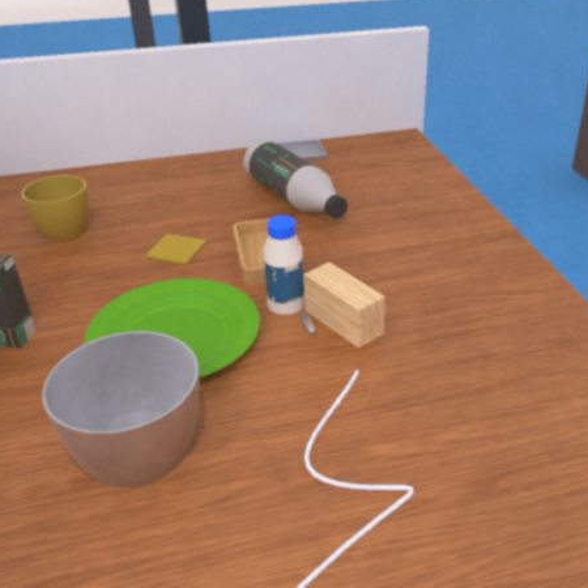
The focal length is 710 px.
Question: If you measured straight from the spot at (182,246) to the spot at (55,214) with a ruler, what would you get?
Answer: About 0.161 meters.

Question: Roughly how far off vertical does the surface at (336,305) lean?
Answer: About 1°.

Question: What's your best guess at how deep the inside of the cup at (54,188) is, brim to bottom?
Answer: About 0.060 meters.

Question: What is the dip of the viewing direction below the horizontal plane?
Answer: About 35°.

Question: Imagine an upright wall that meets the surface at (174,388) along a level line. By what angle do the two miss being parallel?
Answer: About 15°.

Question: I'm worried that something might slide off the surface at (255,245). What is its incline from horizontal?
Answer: About 0°.

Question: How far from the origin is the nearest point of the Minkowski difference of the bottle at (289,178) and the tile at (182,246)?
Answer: About 0.132 meters.

